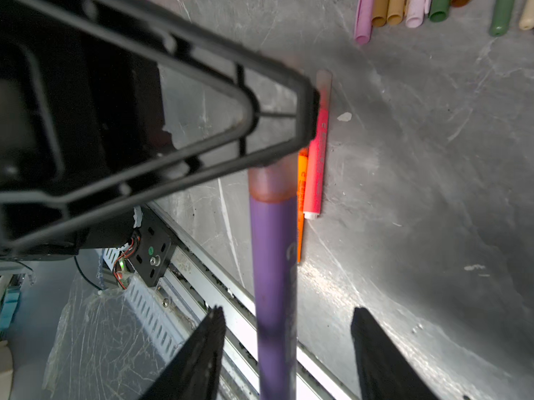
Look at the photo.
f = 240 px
**Work out how far the gripper fingertips are from the purple pen located at (272,272). I need it in m.**
0.029

